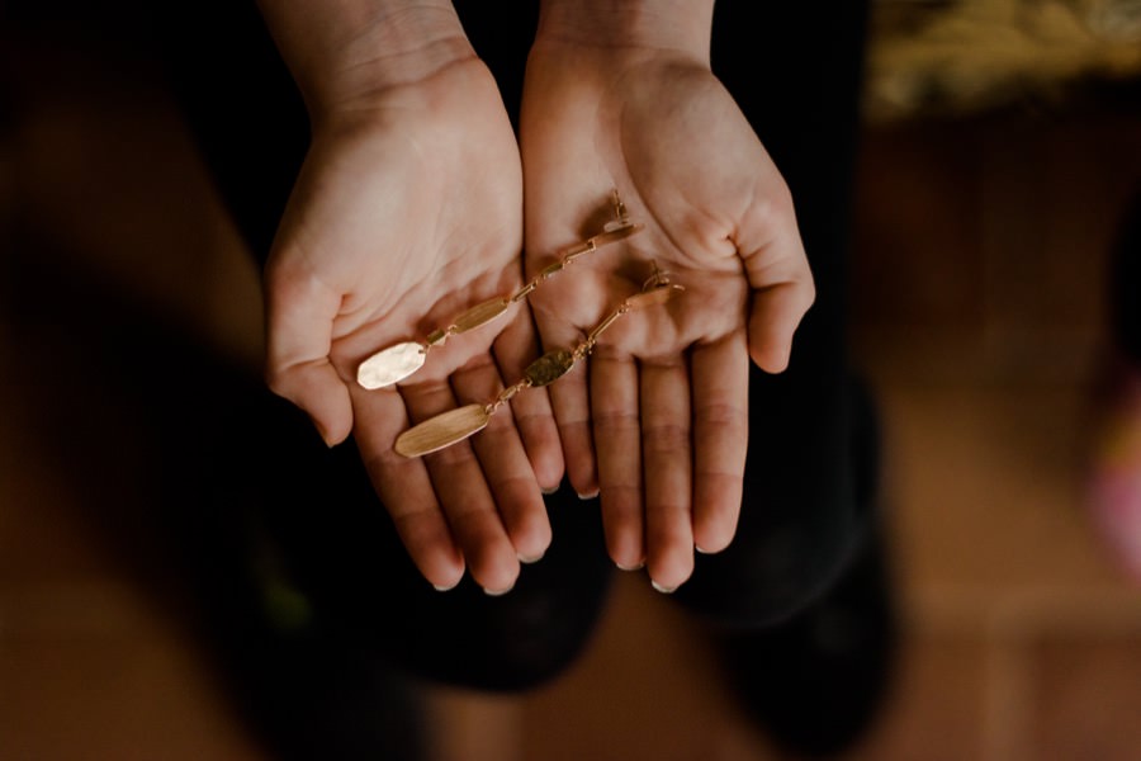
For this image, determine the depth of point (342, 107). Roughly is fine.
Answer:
50 cm
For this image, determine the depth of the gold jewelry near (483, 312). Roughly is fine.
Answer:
51 cm
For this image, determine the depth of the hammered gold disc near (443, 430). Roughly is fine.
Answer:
50 cm
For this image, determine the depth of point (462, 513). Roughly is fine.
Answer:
49 cm
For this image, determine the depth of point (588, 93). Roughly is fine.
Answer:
52 cm
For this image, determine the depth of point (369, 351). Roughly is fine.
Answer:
51 cm
